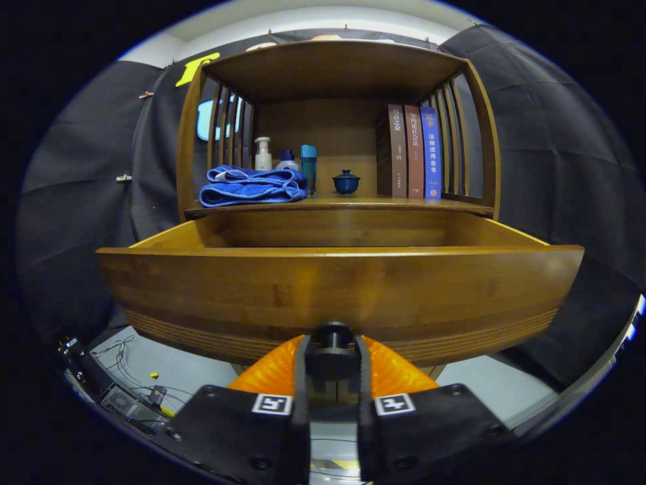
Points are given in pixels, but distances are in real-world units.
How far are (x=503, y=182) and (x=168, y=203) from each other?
5.287 ft

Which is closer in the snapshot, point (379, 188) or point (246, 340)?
point (246, 340)

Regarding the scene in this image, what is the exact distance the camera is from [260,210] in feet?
1.072

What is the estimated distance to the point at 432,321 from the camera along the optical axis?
0.460 feet

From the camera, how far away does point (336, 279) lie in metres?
0.137

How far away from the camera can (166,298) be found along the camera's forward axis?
6.05 inches

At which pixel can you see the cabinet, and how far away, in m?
(337, 121), 0.580 m

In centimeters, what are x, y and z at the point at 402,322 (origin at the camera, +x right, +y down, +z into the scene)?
(5.6, 6.6, 14.2)

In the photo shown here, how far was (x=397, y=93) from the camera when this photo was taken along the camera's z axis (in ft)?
1.571

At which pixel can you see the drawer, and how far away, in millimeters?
[337,289], 138 millimeters

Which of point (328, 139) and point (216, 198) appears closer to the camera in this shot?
point (216, 198)

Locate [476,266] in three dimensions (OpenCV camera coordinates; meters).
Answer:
(0.107, 0.018, 0.127)

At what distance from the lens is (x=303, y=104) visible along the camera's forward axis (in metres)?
0.568

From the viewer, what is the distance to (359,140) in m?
0.591

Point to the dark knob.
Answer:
(332, 337)

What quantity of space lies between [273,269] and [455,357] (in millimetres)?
181

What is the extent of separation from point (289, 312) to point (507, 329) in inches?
7.91

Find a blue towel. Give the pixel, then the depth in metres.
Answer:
[251, 186], 0.338 metres

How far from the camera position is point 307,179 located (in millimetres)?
471

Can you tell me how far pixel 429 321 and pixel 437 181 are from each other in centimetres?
42.3

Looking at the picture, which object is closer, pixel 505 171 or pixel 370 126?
pixel 370 126
